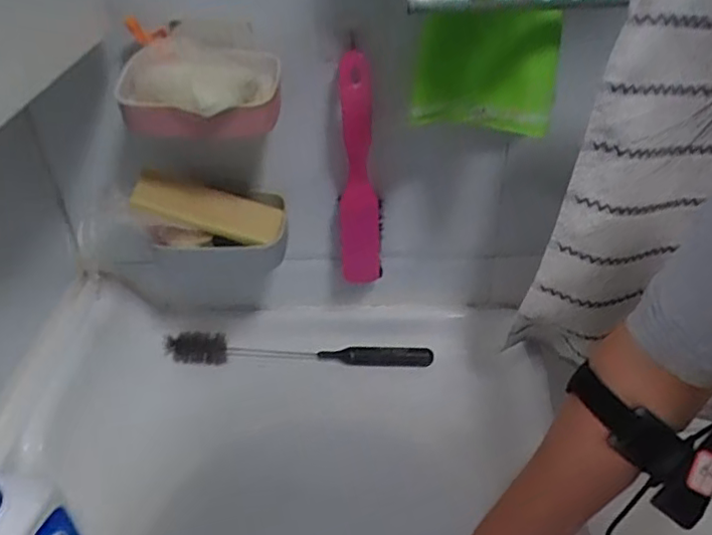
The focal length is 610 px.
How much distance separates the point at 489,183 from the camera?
24.58 inches

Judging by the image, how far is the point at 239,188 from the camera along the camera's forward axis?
64.3cm

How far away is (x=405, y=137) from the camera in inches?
22.65

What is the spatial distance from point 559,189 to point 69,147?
1.590 ft

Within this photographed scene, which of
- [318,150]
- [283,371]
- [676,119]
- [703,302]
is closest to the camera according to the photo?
[703,302]

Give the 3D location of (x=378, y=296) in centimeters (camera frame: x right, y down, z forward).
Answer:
(2.6, 3.2, 69.3)

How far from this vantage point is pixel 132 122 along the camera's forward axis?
46.4cm

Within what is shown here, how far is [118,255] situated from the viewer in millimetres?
664

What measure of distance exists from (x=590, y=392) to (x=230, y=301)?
40.5cm

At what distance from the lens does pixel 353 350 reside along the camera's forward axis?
67.6 cm

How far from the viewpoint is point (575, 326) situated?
534 mm

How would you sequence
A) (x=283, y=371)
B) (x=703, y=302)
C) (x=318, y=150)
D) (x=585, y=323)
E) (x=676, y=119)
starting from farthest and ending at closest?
1. (x=283, y=371)
2. (x=318, y=150)
3. (x=585, y=323)
4. (x=676, y=119)
5. (x=703, y=302)

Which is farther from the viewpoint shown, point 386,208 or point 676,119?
point 386,208

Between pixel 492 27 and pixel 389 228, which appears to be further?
pixel 389 228

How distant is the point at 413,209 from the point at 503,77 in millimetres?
184

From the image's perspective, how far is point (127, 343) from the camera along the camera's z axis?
2.146ft

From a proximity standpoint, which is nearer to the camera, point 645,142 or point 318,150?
point 645,142

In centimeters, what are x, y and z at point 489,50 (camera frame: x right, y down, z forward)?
(10.5, -17.1, 48.6)

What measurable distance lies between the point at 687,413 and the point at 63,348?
0.558m

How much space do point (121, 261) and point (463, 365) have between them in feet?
1.278

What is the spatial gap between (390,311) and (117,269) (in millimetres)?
306

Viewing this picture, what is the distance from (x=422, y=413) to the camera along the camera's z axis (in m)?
0.665

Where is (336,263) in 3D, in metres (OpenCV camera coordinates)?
(-0.021, -0.004, 0.668)
